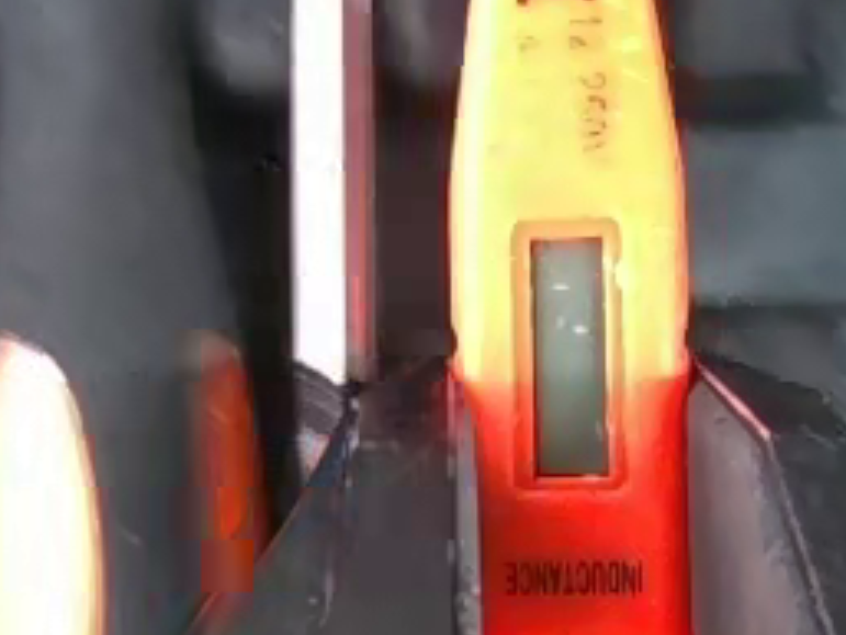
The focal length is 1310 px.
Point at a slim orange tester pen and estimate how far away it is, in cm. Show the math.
Position in the image: (554, 363)
Edge pixels: (454, 272), (681, 265)
Apparent size = √((681 − 454)² + (272 − 265)²) = 227 px
Actual size ≈ 1.6 cm
Distance from the camera = focal length × actual size / apparent size = 1310 × 1.6 / 227 = 9.2 cm
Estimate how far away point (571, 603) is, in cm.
8.9
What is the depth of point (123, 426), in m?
0.095
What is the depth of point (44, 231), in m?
0.097
